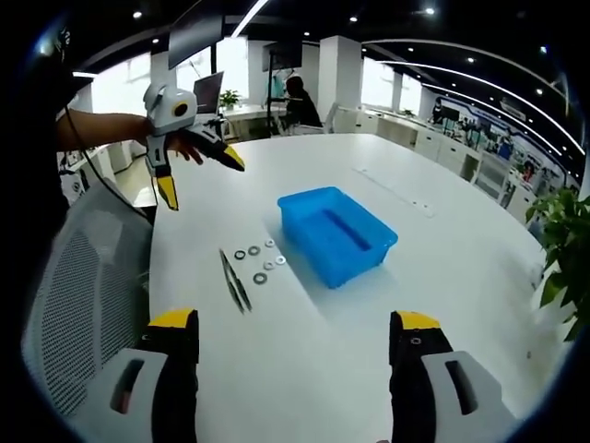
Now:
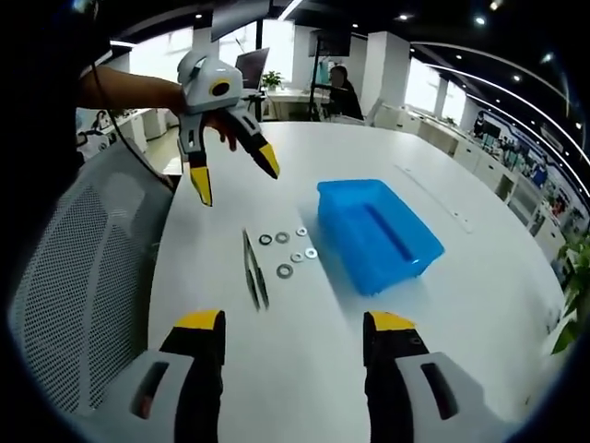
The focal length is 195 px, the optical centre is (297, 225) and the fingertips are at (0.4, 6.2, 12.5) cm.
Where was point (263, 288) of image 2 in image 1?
[244, 295]
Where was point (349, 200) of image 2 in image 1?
[308, 209]
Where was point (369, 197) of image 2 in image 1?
[326, 203]
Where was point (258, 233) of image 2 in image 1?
[233, 250]
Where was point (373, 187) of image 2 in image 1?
[329, 194]
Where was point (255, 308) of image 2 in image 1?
[241, 314]
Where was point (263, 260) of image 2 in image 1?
[240, 272]
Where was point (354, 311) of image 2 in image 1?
[326, 304]
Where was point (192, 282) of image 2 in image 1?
[183, 301]
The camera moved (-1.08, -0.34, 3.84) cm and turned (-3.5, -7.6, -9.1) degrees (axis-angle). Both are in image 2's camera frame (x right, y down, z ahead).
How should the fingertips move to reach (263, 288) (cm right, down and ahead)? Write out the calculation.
Match in image 1: (244, 295)
Lens distortion: too large to triangulate
Depth ≈ 20.7 cm
Right of the camera ≈ -3.7 cm
Down from the camera ≈ 6.9 cm
From the fingertips = (right, down, depth) − fingertips = (-3.7, 6.9, 20.7) − (0.4, 6.2, 12.5) = (-4.1, 0.7, 8.2) cm
Between the fingers? no
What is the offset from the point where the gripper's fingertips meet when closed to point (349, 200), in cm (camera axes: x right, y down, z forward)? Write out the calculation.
Match in image 1: (308, 209)
Lens distortion: too large to triangulate
Depth ≈ 31.3 cm
Right of the camera ≈ 8.7 cm
Down from the camera ≈ -4.1 cm
From the fingertips = (right, down, depth) − fingertips = (8.7, -4.1, 31.3) − (0.4, 6.2, 12.5) = (8.3, -10.3, 18.8) cm
Between the fingers? no
